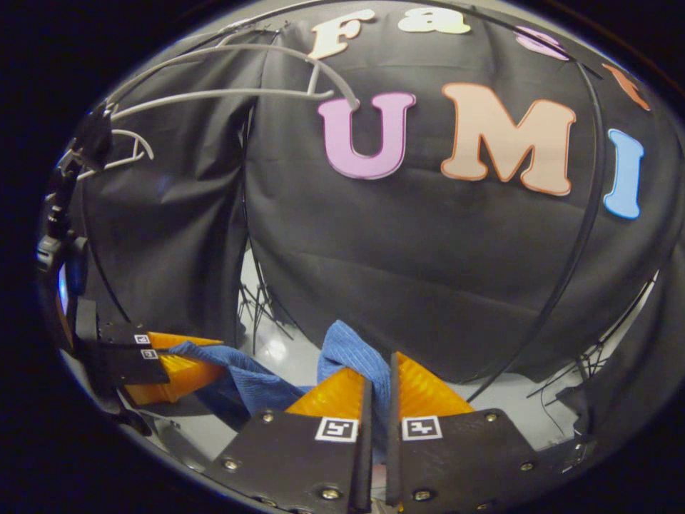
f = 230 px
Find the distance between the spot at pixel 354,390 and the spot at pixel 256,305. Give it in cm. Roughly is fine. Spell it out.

One hundred twelve centimetres

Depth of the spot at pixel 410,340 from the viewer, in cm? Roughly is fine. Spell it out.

Seventy-nine centimetres

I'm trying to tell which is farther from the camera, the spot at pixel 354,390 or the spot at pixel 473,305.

The spot at pixel 473,305

